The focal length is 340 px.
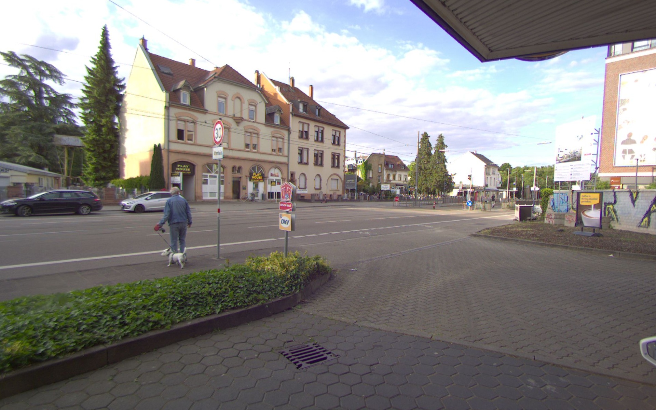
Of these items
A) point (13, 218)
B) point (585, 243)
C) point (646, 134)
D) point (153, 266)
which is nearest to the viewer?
point (153, 266)

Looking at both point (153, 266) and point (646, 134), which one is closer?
point (153, 266)

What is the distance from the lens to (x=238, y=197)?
39.0 m

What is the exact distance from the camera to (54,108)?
64.0m

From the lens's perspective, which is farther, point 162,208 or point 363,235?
point 363,235

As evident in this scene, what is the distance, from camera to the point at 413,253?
9476 mm

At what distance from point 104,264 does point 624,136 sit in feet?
136

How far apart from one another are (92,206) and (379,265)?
71.1 ft

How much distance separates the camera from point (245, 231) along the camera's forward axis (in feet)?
44.8

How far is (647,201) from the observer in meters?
14.1

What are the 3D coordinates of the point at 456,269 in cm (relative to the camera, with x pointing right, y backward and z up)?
(279, -747, -133)

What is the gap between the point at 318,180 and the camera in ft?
163

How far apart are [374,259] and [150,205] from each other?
70.0 ft

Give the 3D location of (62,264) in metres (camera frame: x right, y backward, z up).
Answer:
(-5.99, -7.52, -1.23)

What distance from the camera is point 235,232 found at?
13.1 meters

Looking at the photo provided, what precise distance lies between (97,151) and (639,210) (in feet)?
159

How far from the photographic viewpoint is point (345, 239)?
1245cm

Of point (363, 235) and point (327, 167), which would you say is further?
point (327, 167)

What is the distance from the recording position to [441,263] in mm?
8121

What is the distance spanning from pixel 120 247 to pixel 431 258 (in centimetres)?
862

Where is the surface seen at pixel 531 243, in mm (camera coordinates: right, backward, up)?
(6432, -10780, -1110)

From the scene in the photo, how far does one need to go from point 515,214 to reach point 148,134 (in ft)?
112

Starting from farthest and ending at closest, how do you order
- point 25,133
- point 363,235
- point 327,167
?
point 25,133
point 327,167
point 363,235
